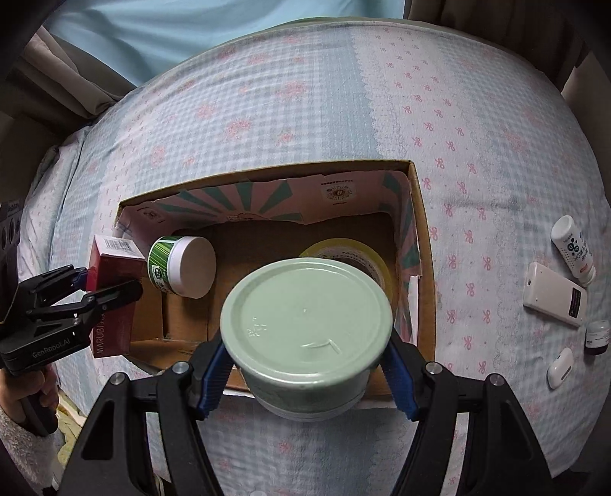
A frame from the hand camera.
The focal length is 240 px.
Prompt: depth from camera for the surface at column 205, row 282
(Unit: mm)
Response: 247

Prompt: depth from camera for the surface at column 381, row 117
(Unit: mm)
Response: 261

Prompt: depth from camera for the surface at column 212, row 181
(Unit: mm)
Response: 186

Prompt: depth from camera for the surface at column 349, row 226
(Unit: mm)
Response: 244

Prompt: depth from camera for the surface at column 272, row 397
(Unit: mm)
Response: 80

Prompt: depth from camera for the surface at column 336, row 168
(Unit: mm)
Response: 165

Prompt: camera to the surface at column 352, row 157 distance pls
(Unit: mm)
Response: 260

